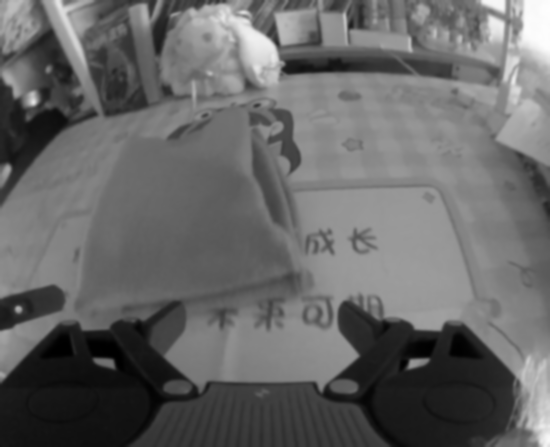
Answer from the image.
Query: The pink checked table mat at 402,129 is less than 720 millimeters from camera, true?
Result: Yes
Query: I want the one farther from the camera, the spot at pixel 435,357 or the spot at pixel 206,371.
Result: spot at pixel 206,371
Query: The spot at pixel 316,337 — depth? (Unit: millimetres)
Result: 188
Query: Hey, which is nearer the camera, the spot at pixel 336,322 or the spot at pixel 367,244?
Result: spot at pixel 336,322
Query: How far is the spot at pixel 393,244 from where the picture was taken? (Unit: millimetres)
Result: 227
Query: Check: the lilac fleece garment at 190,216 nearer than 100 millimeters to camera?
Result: No
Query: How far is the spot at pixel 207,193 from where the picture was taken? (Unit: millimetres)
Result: 219
